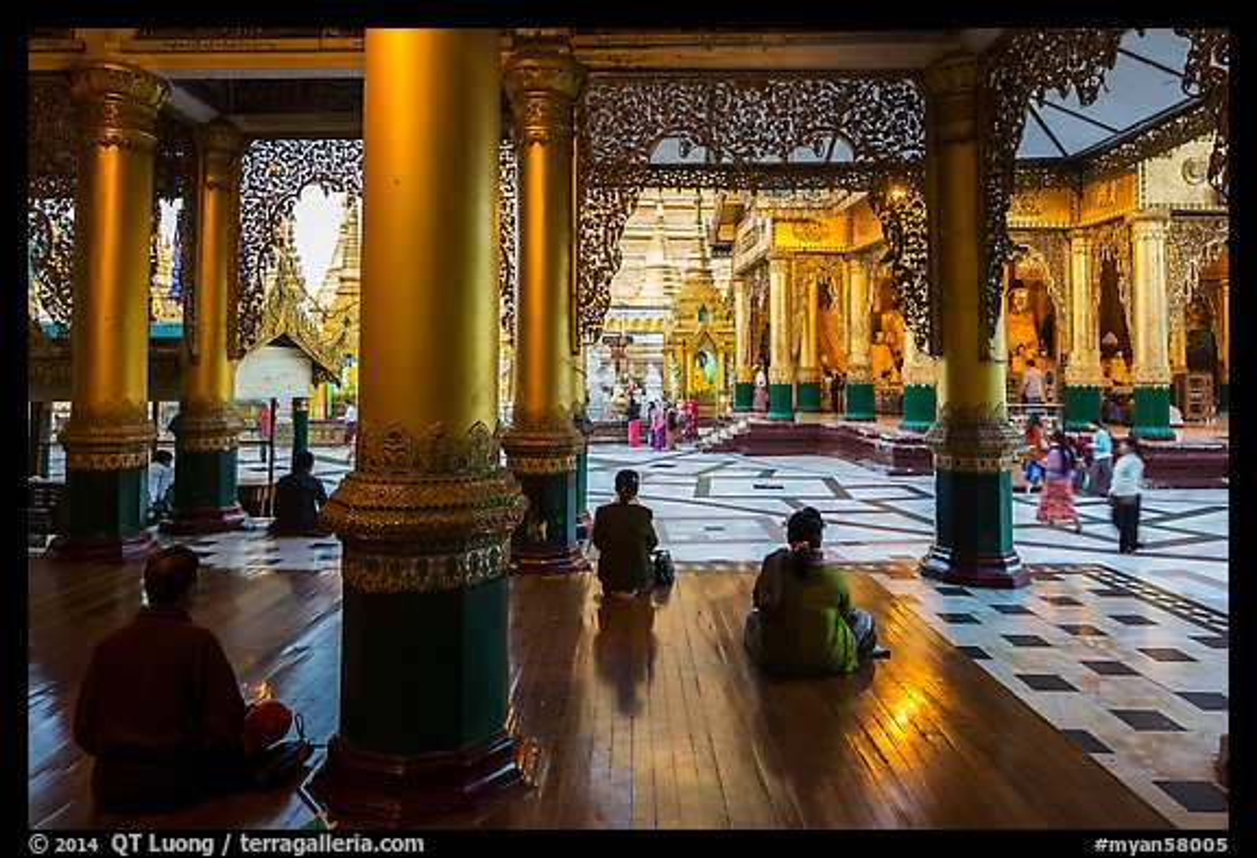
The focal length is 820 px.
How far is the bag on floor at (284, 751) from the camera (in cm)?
262.4
